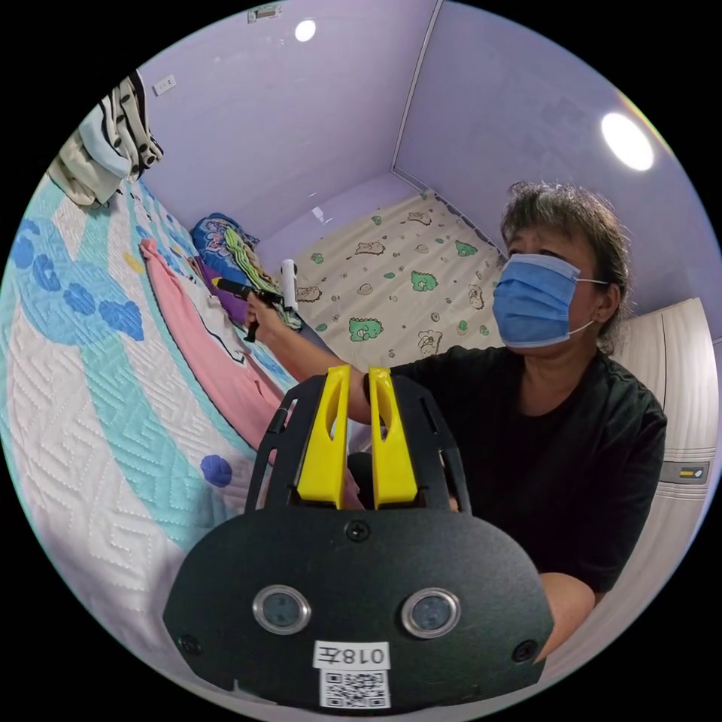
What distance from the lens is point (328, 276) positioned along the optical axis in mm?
1927

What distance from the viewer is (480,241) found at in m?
2.219

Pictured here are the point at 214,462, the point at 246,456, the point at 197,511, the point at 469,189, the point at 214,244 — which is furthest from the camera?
the point at 469,189

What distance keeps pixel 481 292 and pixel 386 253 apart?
1163 mm

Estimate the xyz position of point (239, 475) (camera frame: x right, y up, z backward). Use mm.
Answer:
(-148, -129, -207)

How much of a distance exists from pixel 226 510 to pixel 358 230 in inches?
97.69

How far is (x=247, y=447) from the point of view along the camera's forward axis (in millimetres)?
276

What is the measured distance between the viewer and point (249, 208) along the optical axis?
149.9 centimetres

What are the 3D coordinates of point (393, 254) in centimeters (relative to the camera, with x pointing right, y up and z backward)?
(31.3, 117.7, -201.8)

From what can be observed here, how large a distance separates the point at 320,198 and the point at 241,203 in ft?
3.448

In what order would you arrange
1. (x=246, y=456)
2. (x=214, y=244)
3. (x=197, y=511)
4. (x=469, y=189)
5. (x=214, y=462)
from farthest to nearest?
(x=469, y=189), (x=214, y=244), (x=246, y=456), (x=214, y=462), (x=197, y=511)

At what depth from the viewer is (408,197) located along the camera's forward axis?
2.212 meters

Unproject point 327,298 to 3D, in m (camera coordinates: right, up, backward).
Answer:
(-0.337, 0.641, -1.885)

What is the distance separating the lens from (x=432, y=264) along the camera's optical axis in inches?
81.37

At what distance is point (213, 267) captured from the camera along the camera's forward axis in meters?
1.174

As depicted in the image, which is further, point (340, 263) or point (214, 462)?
point (340, 263)

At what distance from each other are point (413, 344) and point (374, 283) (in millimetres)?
693

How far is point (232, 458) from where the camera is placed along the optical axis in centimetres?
22.3

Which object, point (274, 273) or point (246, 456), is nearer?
point (246, 456)

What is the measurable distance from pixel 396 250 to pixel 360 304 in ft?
2.525

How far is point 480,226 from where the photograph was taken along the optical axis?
2.209 m

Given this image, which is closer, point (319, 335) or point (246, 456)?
point (246, 456)

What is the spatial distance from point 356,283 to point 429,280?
2.498ft
